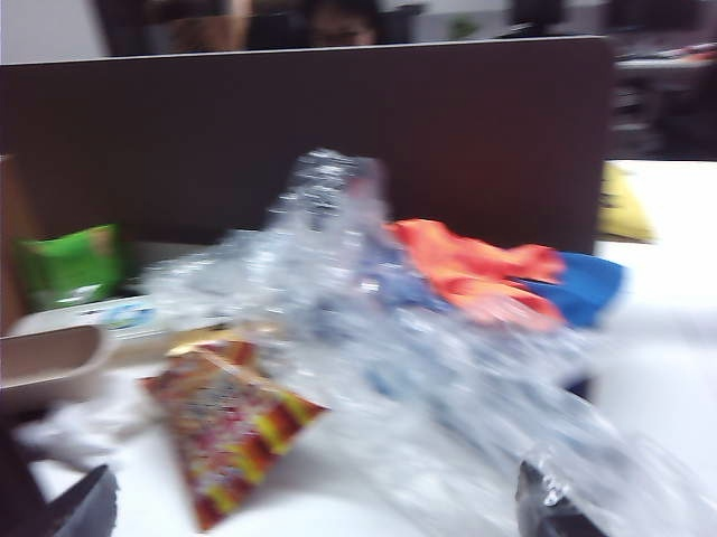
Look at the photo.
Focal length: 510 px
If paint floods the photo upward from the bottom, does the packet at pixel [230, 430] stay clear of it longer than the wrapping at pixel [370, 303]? No
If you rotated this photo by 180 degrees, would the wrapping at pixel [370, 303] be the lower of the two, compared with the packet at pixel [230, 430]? Yes
